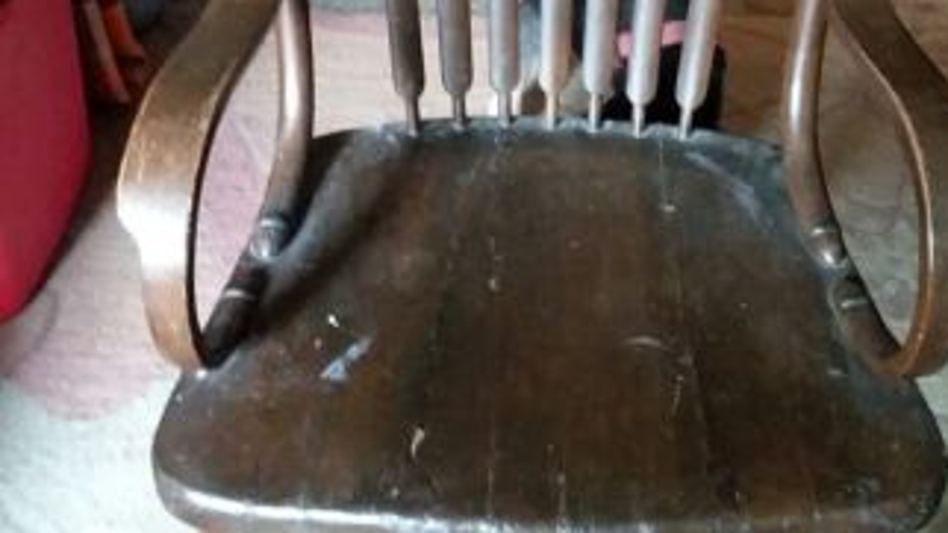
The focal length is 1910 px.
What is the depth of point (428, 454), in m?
1.234
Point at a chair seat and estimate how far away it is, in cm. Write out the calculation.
Pixel: (549, 363)
Edge pixels: (184, 381), (914, 387)
Apparent span = sqrt((914 - 184)**2 + (387 - 381)**2) = 730 px
Real span ~ 49.4 cm
Distance = focal length * real span / apparent span = 1910 * 49.4 / 730 = 129.3 cm
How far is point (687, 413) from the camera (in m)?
1.264
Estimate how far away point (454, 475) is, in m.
1.221
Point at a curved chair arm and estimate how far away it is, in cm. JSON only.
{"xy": [914, 125], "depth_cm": 121.9}
